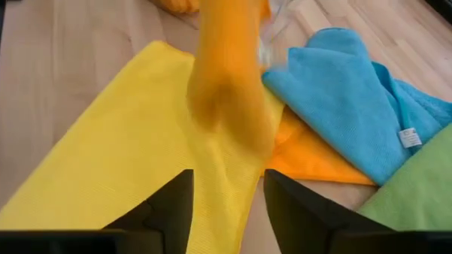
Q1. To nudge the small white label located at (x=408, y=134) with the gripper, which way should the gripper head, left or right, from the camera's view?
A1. right

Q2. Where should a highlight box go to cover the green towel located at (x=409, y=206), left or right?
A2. right

